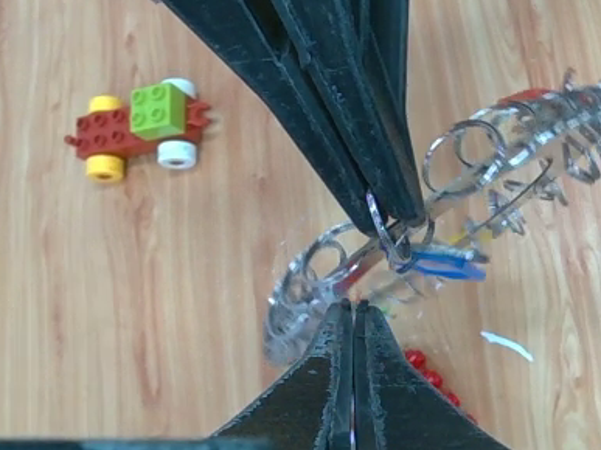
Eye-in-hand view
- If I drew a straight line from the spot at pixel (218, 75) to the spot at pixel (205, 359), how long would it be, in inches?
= 8.3
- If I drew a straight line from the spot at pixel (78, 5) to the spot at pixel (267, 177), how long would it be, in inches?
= 10.0
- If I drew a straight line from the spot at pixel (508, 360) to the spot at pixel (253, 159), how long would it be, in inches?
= 8.9
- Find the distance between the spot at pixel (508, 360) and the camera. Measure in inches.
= 15.2
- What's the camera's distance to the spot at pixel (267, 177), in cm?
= 48.0
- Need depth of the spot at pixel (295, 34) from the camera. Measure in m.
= 0.131
